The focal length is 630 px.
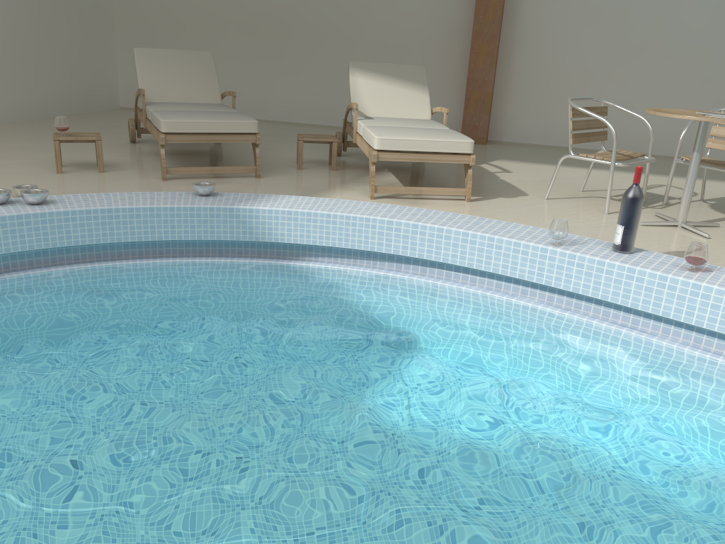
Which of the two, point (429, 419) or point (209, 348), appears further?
point (209, 348)

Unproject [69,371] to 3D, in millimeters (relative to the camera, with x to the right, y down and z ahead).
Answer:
(-1135, 385, 2427)

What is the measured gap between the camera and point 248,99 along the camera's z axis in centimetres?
812

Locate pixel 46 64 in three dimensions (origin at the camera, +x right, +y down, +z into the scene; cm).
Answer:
(-360, -237, 715)

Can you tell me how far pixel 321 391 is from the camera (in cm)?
240

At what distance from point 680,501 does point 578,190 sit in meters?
3.50

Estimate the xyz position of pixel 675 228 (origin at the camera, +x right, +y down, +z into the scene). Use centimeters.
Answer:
(203, -28, 407)

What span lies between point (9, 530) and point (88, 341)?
1123 mm

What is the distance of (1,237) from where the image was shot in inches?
127

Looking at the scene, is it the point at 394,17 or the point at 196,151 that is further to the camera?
the point at 394,17

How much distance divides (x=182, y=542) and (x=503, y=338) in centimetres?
176

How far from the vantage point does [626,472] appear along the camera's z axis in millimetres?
2031

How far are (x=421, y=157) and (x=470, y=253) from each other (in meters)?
1.11

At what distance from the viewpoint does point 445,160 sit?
433 centimetres

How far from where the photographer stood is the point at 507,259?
335 centimetres

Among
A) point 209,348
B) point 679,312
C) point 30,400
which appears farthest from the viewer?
point 679,312

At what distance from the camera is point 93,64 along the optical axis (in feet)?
26.0

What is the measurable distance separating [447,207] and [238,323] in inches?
74.4

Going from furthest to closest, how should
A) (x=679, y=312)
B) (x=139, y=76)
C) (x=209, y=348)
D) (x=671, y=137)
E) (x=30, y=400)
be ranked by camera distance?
(x=671, y=137) → (x=139, y=76) → (x=679, y=312) → (x=209, y=348) → (x=30, y=400)

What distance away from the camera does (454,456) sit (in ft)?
6.76

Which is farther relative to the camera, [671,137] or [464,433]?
[671,137]

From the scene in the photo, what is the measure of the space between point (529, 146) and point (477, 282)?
4.27 metres

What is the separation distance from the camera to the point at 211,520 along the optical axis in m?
1.72
